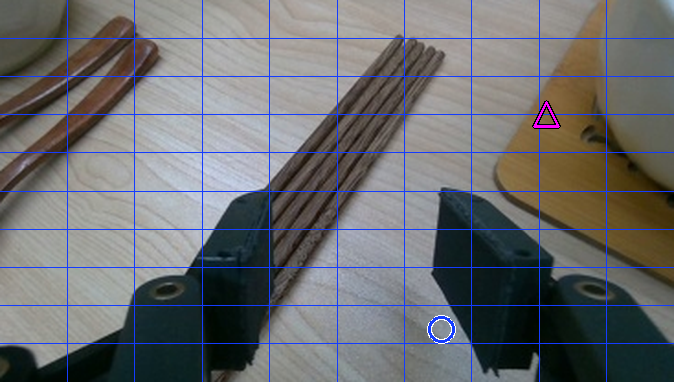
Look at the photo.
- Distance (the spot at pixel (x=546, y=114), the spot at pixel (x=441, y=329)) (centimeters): 10
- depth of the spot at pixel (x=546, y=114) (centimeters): 17
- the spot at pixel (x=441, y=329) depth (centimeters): 13
